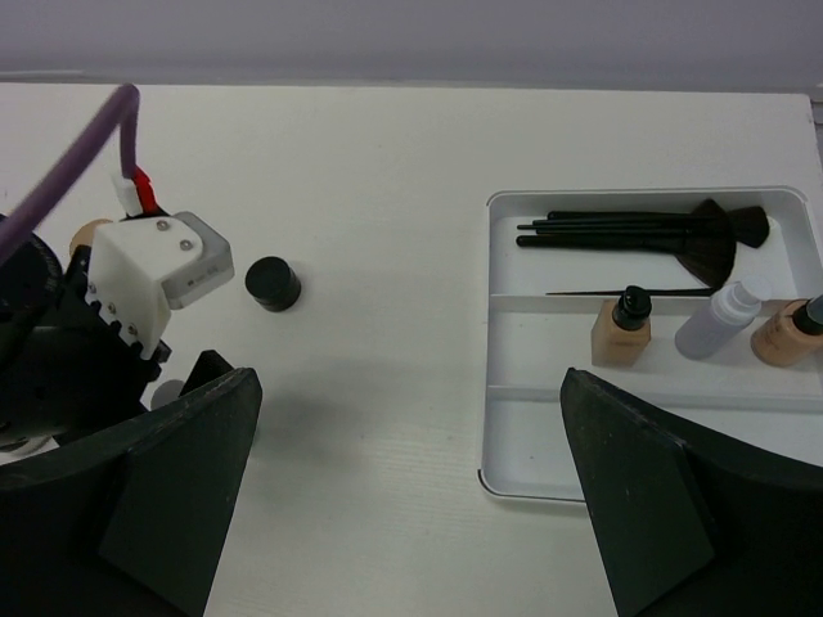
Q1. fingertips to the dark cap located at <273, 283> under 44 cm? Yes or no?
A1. Yes.

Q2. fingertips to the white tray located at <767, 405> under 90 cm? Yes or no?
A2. Yes.

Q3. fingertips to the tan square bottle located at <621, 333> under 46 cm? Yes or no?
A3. Yes.

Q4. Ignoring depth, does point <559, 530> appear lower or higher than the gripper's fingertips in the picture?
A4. Lower.

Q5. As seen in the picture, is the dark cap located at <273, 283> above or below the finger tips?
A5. Above.

